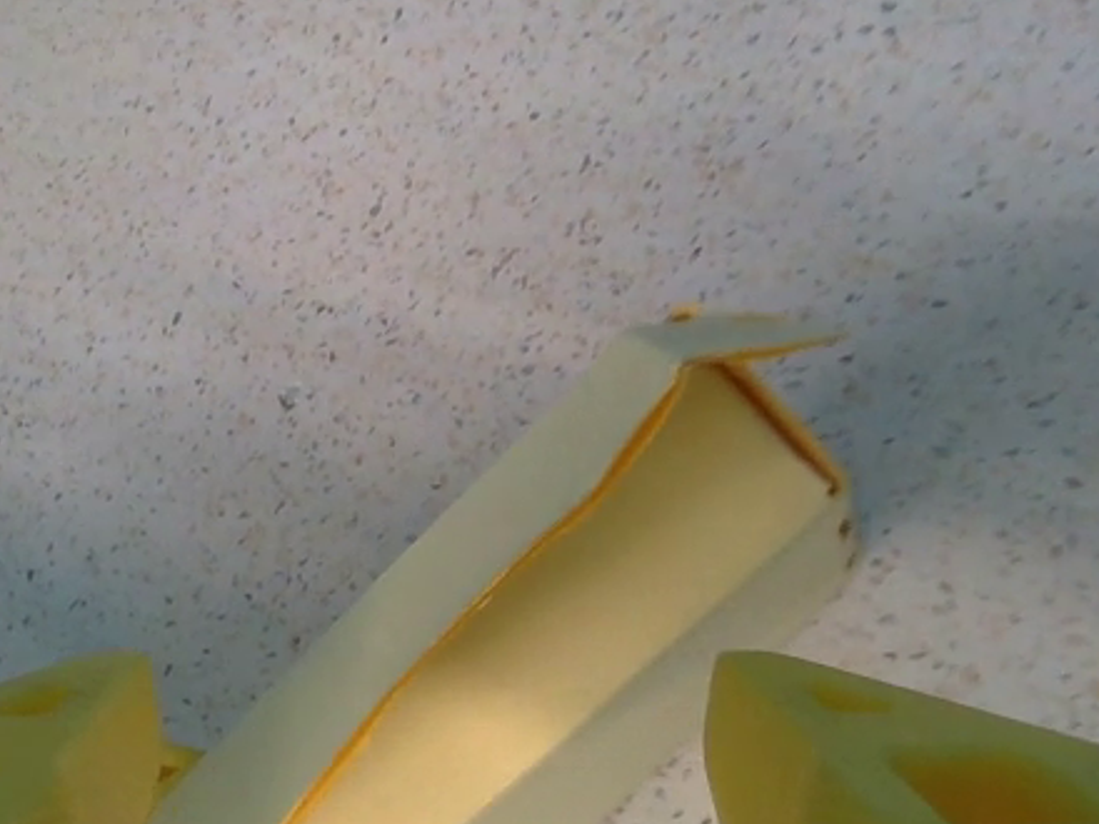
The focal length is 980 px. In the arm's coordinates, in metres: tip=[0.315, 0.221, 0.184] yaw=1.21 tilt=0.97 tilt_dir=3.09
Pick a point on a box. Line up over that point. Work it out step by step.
Box: pixel (588, 640)
Spot straight below the gripper: (717, 761)
Gap right in the image ≈ -0.001 m
Gap up in the image ≈ 0.015 m
Image right, in the arm's axes = (cos(yaw), sin(yaw)) = (cos(1.21), sin(1.21)) = (0.353, 0.936)
Image up, in the arm's axes = (-sin(yaw), cos(yaw)) = (-0.936, 0.353)
Move = gap right × image right + gap up × image up = -0.001 × (0.353, 0.936) + 0.015 × (-0.936, 0.353) = (-0.014, 0.004) m
Target = tip + move = (0.315, 0.221) + (-0.014, 0.004) = (0.301, 0.225) m
Length of the move = √((-0.014)² + 0.004²) = 0.015 m
Lined up already (within 0.02 m)? 0.015 < 0.02, so yes
